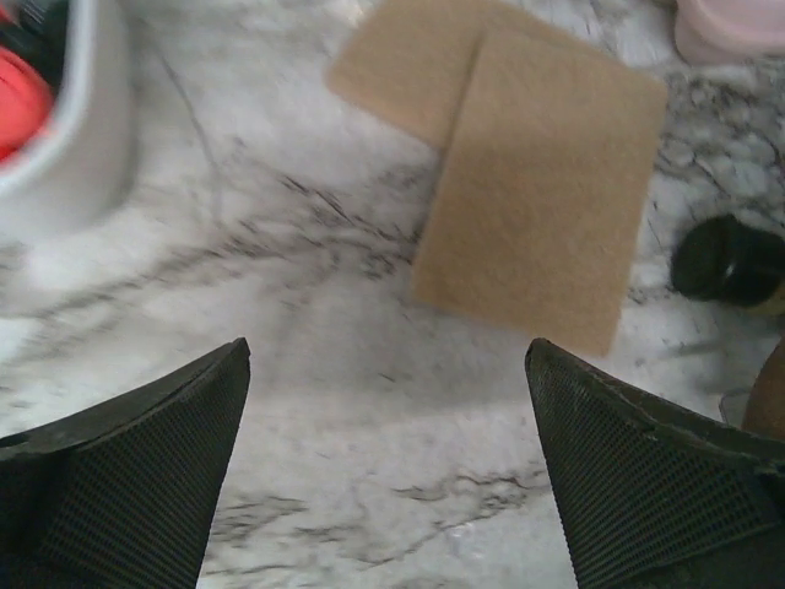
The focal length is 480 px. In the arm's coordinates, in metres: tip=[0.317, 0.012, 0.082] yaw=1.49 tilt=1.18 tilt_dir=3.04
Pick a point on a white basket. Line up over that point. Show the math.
White basket: pixel (64, 180)
Going straight down, the gripper lands at: (374, 384)
Error right in the image ≈ -0.120 m
Error up in the image ≈ 0.071 m
Image right, in the arm's axes = (cos(yaw), sin(yaw)) = (cos(1.49), sin(1.49)) = (0.081, 0.997)
Image up, in the arm's axes = (-sin(yaw), cos(yaw)) = (-0.997, 0.081)
Move = error right × image right + error up × image up = -0.120 × (0.081, 0.997) + 0.071 × (-0.997, 0.081) = (-0.081, -0.114) m
Goal = tip + move = (0.317, 0.012) + (-0.081, -0.114) = (0.236, -0.102) m
Length of the move = √((-0.081)² + (-0.114)²) = 0.140 m
Lined up before moving (within 0.02 m)? 0.140 ≥ 0.02, so no
